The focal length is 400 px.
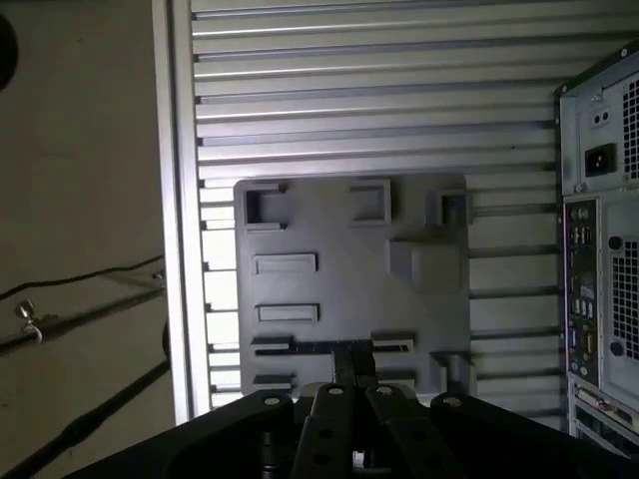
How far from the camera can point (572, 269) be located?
0.350 m

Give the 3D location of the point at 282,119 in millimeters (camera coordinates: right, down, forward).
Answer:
(-36, -118, 373)

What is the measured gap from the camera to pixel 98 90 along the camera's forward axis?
1.166 m

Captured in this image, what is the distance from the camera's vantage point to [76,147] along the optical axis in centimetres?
117.0

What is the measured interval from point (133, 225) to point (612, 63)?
117.8cm

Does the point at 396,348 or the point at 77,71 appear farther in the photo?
the point at 77,71

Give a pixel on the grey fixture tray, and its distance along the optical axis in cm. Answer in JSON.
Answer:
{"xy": [349, 239], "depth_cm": 36.7}

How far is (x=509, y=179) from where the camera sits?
371 mm

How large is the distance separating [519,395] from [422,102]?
0.295 metres

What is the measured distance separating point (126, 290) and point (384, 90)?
1.076 metres

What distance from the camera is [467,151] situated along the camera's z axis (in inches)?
14.59

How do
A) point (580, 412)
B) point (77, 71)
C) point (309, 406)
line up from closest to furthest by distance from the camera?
point (309, 406) < point (580, 412) < point (77, 71)

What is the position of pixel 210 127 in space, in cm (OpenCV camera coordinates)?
(-10.5, -11.1, 37.5)

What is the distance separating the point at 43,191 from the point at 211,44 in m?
1.087

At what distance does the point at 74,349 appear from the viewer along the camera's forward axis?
3.904ft

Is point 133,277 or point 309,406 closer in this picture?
point 309,406

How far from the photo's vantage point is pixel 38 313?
0.474 metres

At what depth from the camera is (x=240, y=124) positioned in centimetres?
37.4
